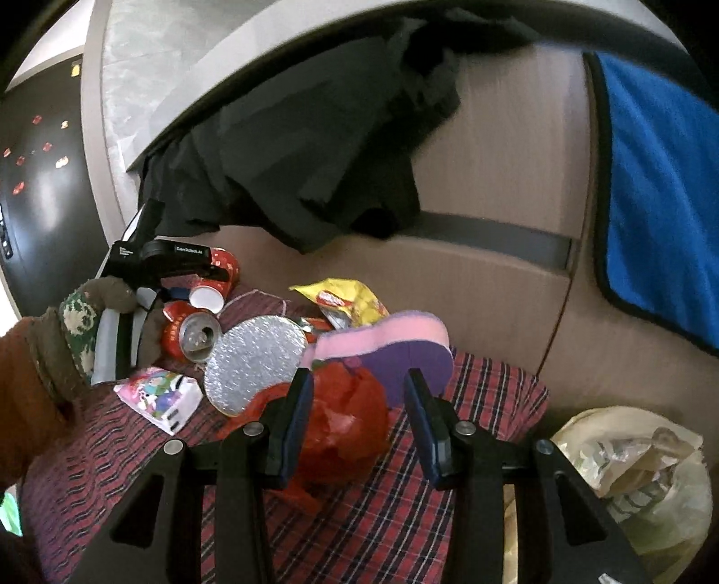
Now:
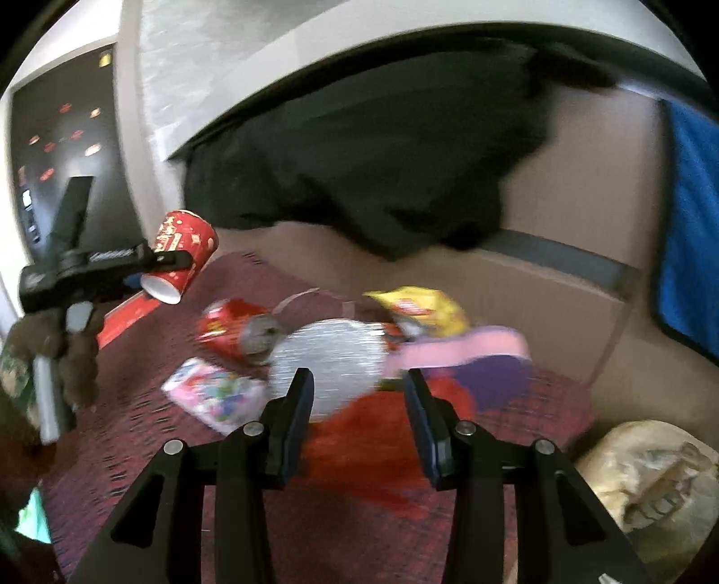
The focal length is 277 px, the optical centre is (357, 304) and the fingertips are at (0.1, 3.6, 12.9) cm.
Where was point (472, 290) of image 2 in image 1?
[397, 278]
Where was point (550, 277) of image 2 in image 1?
[480, 258]
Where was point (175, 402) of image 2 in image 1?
[125, 403]
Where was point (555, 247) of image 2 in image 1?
[483, 226]
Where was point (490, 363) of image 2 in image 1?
[405, 349]
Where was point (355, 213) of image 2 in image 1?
[269, 211]
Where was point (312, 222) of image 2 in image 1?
[248, 224]
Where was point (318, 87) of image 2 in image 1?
[248, 90]
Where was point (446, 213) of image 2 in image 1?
[352, 201]
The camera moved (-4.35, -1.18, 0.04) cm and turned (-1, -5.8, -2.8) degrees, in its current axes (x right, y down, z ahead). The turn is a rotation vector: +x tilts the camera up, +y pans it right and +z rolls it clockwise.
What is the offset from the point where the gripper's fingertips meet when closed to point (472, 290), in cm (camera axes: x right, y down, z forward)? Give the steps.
In image 1: (397, 278)
Lens distortion: too large to triangulate
Estimated depth ≈ 23.8 cm
Right of the camera ≈ 10.5 cm
Down from the camera ≈ -1.2 cm
Offset = (right, down, depth) - fingertips = (10.5, -1.2, 23.8) - (0.1, 3.6, 12.9) = (10.4, -4.8, 10.9) cm
Would closing now pinch that exact spot? no
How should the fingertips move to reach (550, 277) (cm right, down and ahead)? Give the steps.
In image 1: (480, 258)
Lens distortion: too large to triangulate
Estimated depth ≈ 18.1 cm
Right of the camera ≈ 15.4 cm
Down from the camera ≈ -2.2 cm
Offset = (right, down, depth) - fingertips = (15.4, -2.2, 18.1) - (0.1, 3.6, 12.9) = (15.3, -5.8, 5.2) cm
Would closing now pinch that exact spot? no
